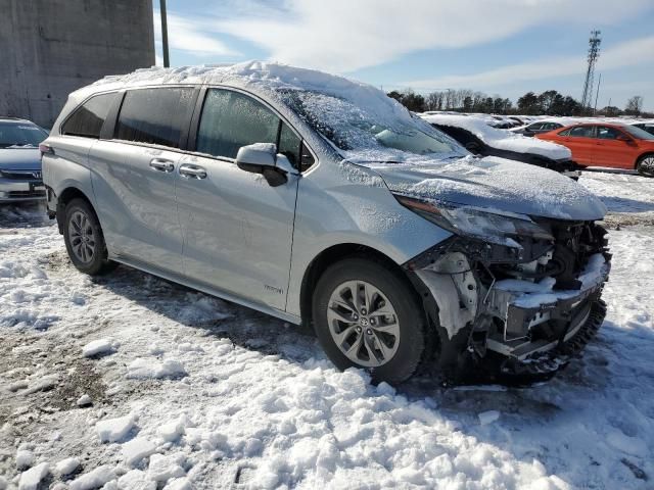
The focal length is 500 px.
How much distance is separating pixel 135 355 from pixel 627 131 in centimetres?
1497

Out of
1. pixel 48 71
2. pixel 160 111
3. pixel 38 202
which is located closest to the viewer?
pixel 160 111

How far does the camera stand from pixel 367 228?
285cm

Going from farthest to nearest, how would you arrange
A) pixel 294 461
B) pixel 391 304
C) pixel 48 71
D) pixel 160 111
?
pixel 48 71
pixel 160 111
pixel 391 304
pixel 294 461

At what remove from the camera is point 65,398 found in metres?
2.94

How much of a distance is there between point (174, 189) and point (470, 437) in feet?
8.68

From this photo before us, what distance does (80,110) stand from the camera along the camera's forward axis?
490cm

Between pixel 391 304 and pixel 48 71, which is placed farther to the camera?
pixel 48 71

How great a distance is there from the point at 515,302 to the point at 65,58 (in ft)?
96.7

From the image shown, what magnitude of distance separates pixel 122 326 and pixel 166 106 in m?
1.77

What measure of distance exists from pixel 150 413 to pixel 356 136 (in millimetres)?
2109

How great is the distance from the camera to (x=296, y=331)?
389cm

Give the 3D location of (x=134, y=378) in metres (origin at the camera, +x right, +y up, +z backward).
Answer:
(-1.20, -0.83, -3.15)

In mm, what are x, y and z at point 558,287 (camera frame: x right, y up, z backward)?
(1272, -233, -2773)

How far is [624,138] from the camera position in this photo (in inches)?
553

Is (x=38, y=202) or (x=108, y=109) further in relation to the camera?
(x=38, y=202)

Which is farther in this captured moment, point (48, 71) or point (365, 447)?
point (48, 71)

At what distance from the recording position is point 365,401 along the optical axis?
2.87 meters

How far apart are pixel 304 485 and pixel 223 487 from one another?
0.37 meters

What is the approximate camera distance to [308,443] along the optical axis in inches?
99.0

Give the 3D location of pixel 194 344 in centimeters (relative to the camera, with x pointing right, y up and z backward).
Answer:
(-95, -71, -360)

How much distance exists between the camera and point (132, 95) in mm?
4387

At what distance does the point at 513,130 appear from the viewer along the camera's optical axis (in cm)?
2102
